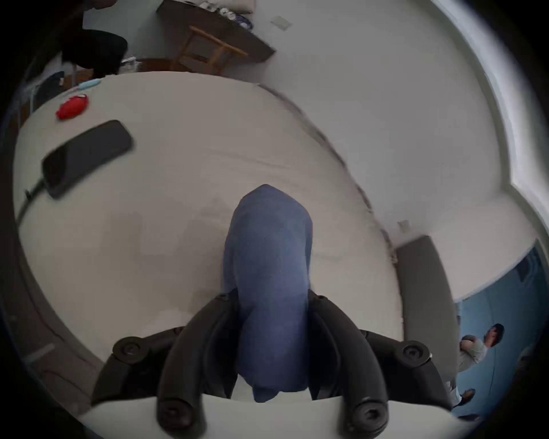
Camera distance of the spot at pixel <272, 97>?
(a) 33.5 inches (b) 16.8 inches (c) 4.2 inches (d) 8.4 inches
a

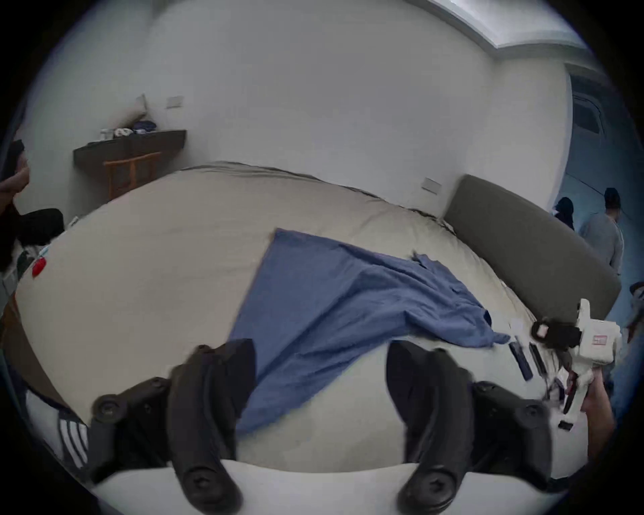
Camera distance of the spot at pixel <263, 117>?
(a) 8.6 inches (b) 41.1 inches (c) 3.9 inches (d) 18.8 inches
b

